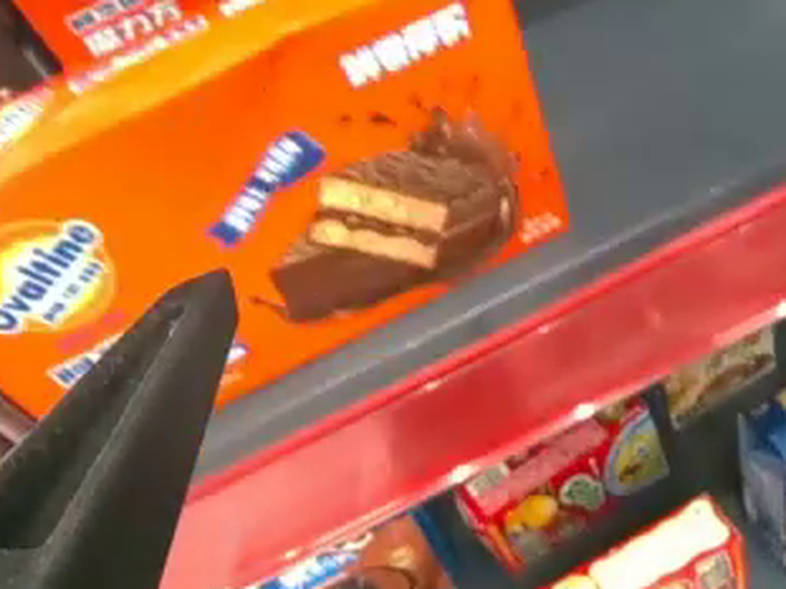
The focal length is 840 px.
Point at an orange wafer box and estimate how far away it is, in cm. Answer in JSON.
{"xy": [304, 150], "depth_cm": 21.2}
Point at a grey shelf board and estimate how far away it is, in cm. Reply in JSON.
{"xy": [721, 74], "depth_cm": 30.4}
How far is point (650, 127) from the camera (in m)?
0.29
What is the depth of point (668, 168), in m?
0.28
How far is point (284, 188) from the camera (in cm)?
21.7
